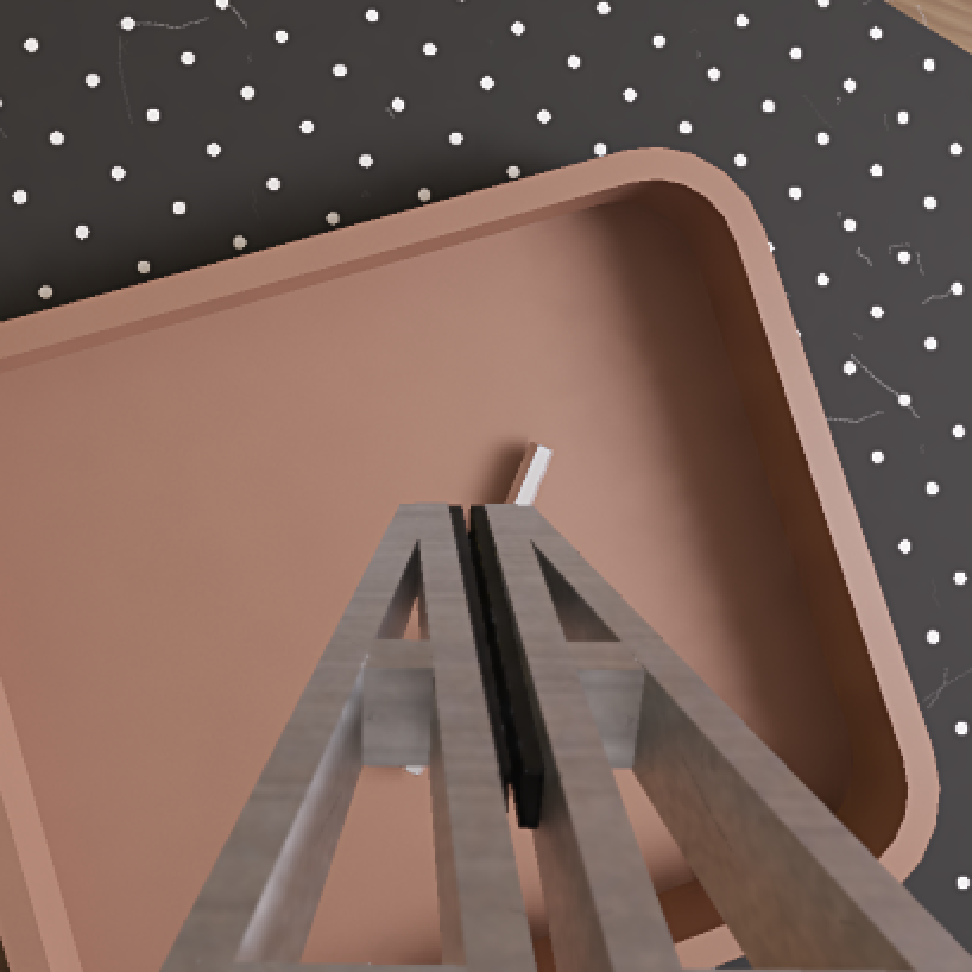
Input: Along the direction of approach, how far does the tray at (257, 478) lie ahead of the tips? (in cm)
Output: roughly 10.3 cm
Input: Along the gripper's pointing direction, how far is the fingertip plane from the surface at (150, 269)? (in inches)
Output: roughly 4.8 in
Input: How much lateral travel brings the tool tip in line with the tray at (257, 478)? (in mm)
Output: 33 mm left
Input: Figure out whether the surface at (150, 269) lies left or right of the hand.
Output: left
